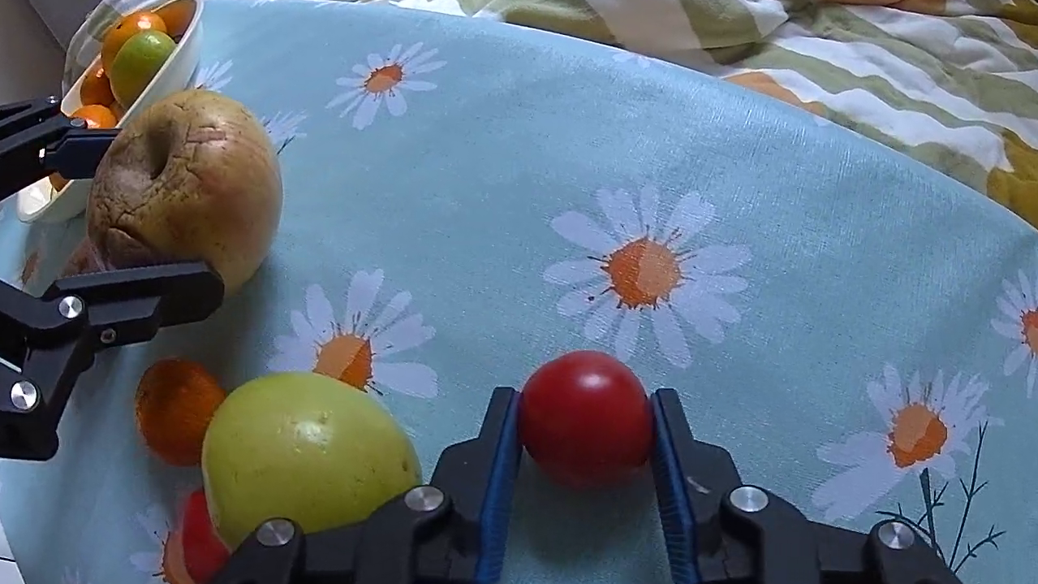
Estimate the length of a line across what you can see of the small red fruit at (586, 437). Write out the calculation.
Physical size ≈ 3.2 cm
Edges: (582, 350), (589, 487)
Size in pixels = √((589 − 582)² + (487 − 350)²) = 137 px
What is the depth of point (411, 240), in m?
0.16
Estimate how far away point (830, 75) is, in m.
0.42
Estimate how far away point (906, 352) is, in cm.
12.7
